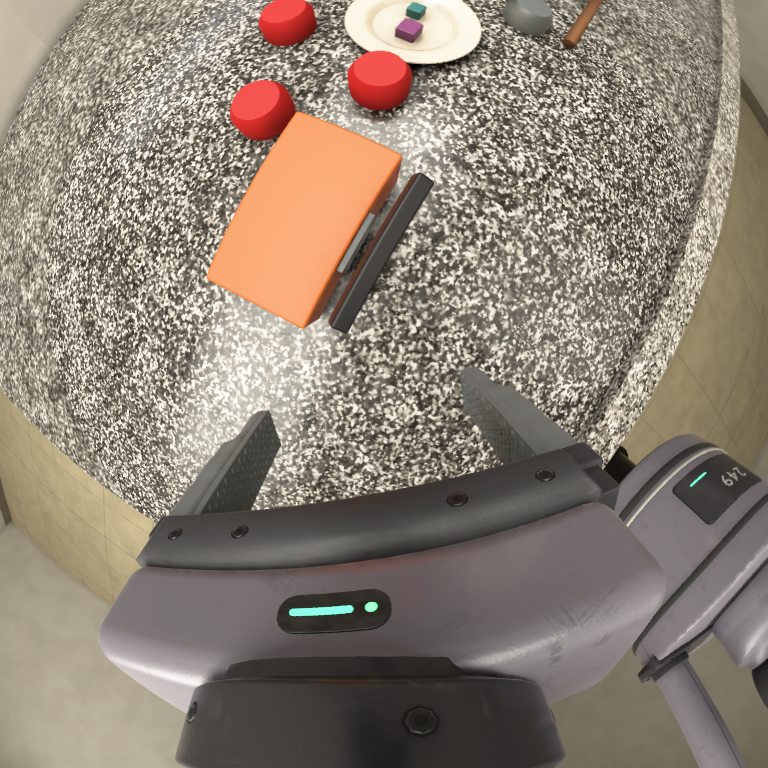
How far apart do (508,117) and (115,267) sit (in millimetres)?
538

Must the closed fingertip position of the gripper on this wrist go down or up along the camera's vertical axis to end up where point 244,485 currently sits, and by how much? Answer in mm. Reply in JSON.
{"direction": "down", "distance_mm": 30}

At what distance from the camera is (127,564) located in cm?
180.6

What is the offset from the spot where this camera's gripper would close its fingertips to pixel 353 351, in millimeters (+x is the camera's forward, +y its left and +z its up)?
(182, 24, 51)

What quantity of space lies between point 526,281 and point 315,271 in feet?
0.784

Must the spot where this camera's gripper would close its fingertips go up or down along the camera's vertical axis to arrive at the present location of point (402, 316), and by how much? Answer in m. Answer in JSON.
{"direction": "up", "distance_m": 0.089}

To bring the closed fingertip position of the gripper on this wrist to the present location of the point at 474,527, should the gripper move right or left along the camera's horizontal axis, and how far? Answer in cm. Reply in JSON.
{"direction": "right", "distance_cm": 2.7}

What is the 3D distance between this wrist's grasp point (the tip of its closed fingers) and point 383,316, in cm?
19.3

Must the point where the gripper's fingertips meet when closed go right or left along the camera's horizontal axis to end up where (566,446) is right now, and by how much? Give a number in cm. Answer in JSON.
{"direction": "right", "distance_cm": 6.6}

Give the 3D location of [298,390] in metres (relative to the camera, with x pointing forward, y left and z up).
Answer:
(0.379, 0.101, -0.008)

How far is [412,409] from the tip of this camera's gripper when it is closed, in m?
0.210

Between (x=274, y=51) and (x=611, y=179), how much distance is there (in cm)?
46.5

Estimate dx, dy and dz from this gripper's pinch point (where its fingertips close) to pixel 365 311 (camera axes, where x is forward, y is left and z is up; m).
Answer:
(0.169, 0.010, 0.094)

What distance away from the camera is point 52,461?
151.6 centimetres

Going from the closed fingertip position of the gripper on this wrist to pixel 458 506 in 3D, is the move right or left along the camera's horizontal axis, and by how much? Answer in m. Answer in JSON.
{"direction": "right", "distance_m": 0.025}

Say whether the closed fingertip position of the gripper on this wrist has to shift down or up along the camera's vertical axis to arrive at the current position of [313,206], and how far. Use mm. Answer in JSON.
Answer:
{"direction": "up", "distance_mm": 166}

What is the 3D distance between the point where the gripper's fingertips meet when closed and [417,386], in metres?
0.202

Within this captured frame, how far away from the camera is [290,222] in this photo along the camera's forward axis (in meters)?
0.252

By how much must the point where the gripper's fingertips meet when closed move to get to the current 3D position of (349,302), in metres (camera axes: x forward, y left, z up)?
(0.055, 0.016, 0.075)

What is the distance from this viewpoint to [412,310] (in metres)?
0.354
